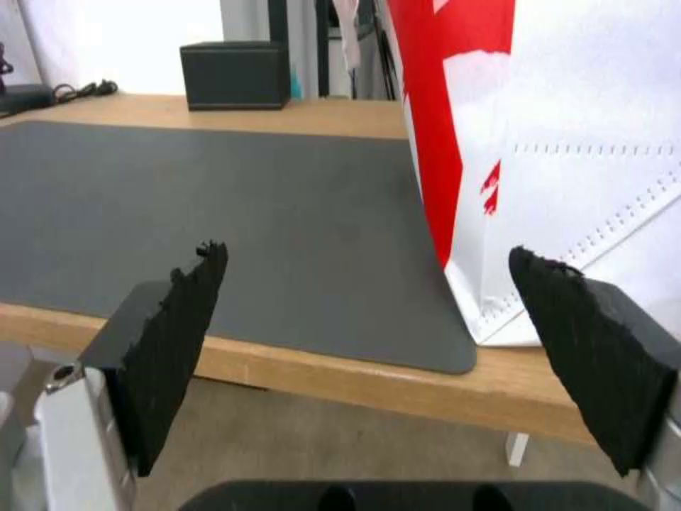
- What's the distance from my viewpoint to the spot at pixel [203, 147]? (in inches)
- Approx. 21.5 inches
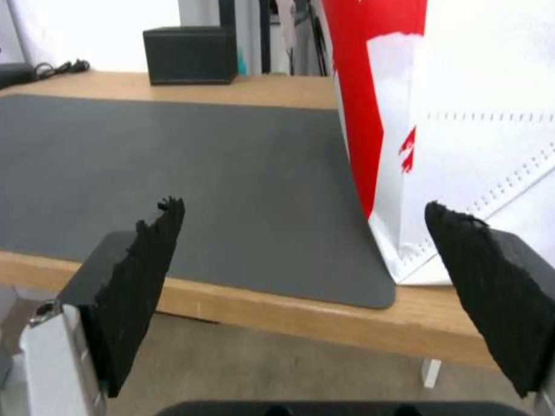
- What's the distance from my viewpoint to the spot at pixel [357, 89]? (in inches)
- Approx. 9.0 inches
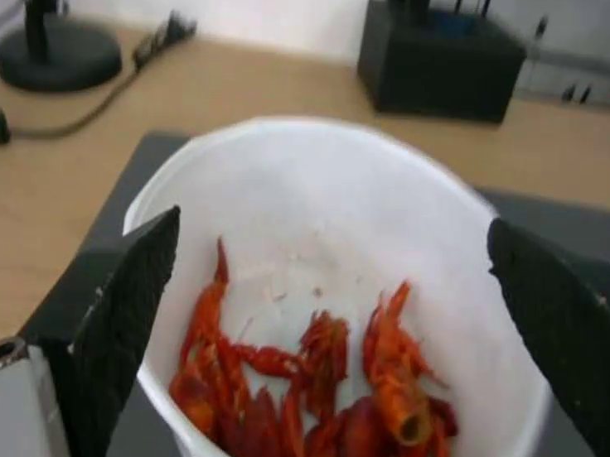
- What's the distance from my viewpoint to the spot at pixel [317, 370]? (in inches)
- Approx. 10.7 inches
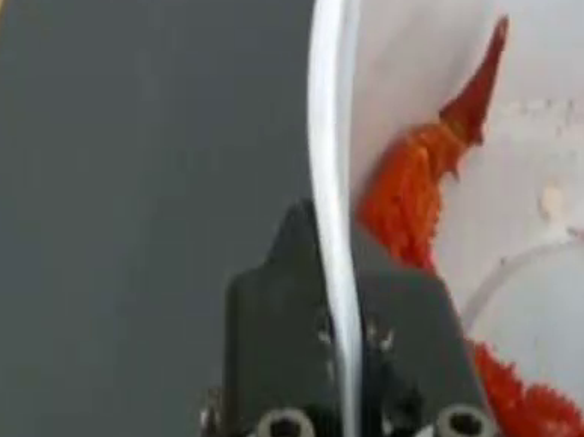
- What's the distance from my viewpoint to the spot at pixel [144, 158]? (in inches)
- Approx. 8.9 inches
